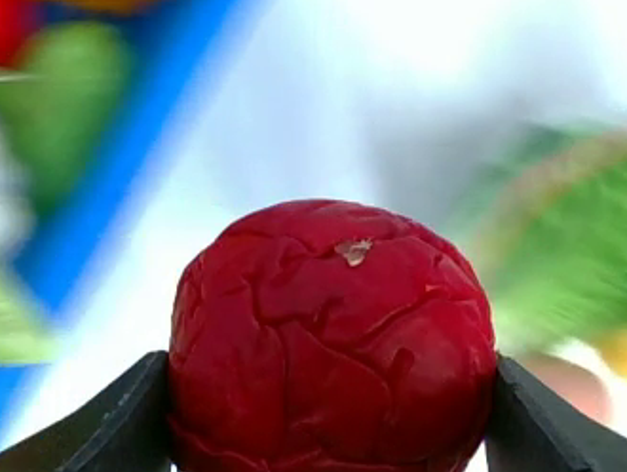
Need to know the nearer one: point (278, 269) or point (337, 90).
That would be point (278, 269).
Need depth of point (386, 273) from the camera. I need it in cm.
Maybe 12.3 cm.
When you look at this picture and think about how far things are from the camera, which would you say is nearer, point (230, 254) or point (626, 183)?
Point (230, 254) is nearer.
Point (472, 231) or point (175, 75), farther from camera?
Point (472, 231) is more distant.
